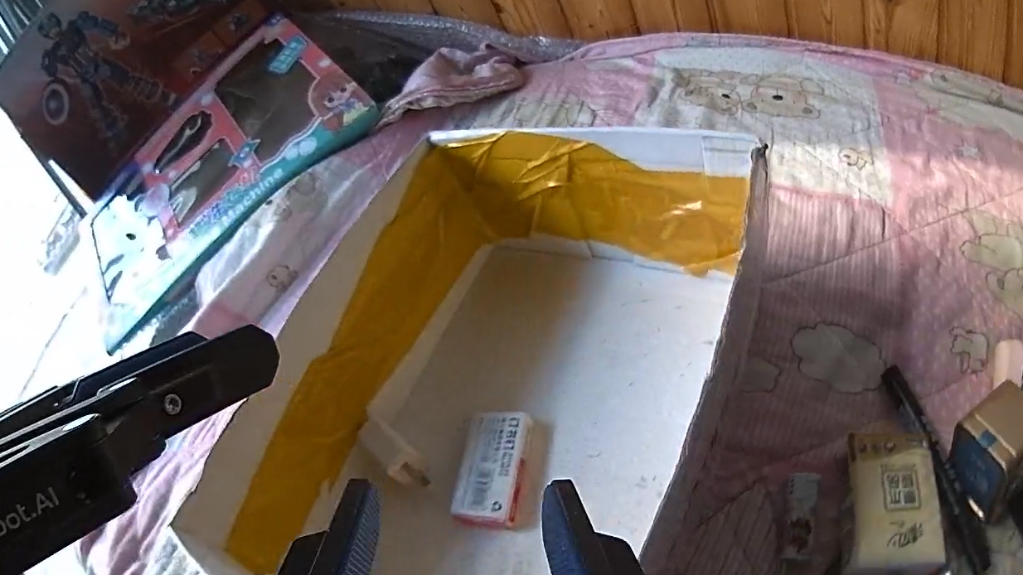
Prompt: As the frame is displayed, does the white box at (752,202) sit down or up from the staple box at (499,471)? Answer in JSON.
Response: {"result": "up"}

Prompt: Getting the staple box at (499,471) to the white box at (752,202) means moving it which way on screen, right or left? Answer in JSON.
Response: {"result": "right"}

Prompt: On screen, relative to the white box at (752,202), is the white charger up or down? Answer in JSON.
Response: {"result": "down"}

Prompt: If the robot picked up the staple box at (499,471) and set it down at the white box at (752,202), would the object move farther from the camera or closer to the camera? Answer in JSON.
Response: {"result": "closer"}

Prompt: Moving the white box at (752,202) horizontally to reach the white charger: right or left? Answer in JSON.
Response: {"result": "left"}

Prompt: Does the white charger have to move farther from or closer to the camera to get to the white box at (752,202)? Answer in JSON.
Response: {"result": "closer"}

